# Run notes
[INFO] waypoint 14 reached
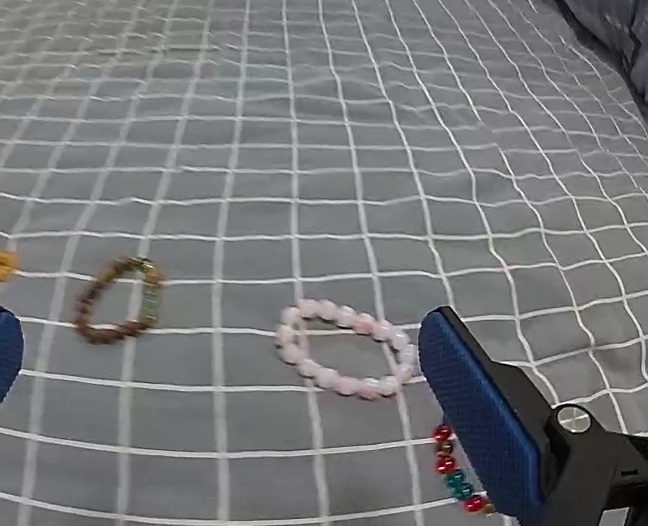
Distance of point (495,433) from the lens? around 3.4 inches
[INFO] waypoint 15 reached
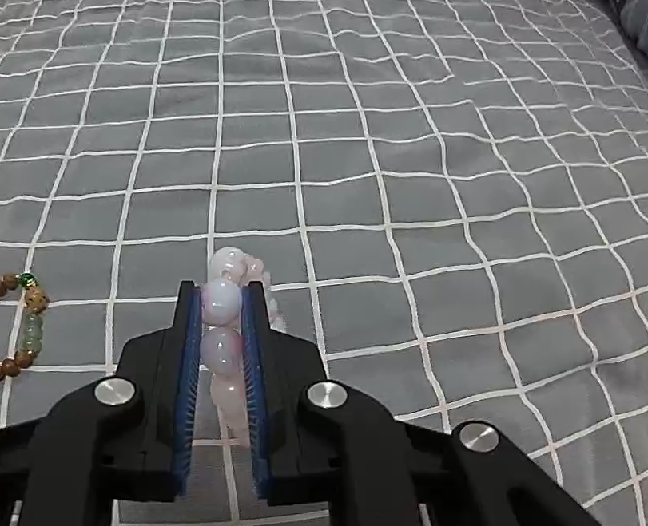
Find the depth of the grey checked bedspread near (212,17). around 15.7 inches
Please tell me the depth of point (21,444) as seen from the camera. around 2.5 inches
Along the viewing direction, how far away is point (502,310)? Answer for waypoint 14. around 12.4 inches
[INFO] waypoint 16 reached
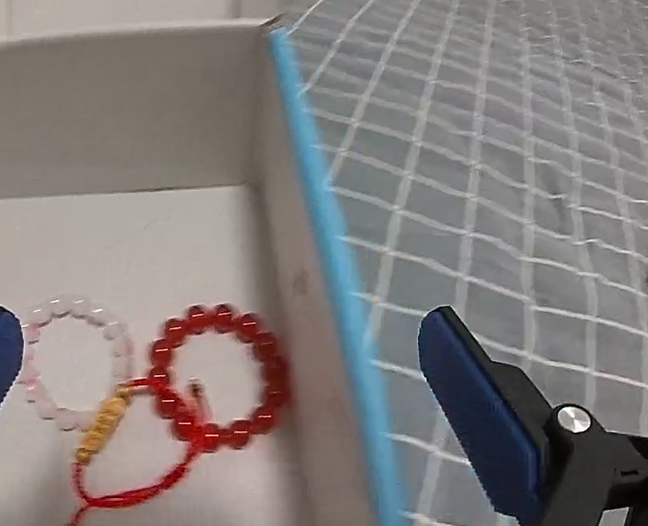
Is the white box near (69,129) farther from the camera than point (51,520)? yes
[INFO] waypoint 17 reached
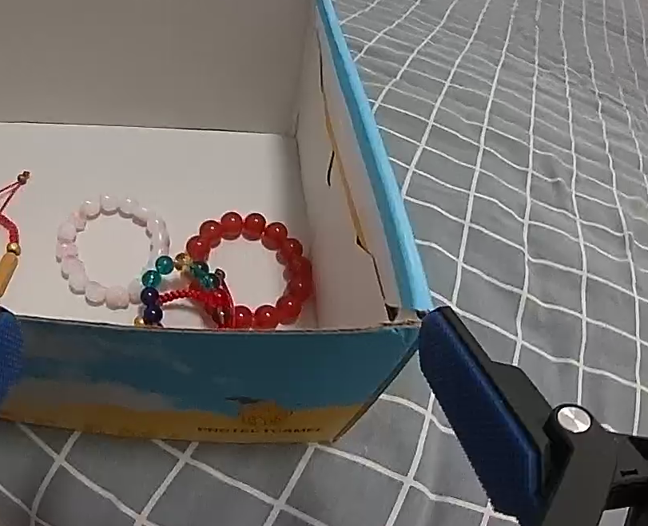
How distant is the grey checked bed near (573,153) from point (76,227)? around 17.7 inches
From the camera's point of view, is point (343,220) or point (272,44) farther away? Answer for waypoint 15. point (272,44)
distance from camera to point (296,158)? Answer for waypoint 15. around 11.8 inches
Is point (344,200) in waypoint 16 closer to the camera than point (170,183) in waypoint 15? no
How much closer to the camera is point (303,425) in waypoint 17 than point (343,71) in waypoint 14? 11.9 inches
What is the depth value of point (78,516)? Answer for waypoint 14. around 7.8 inches
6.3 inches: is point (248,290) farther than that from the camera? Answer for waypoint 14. yes
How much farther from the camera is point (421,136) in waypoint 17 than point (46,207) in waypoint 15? 5.8 inches
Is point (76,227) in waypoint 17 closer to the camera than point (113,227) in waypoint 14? yes
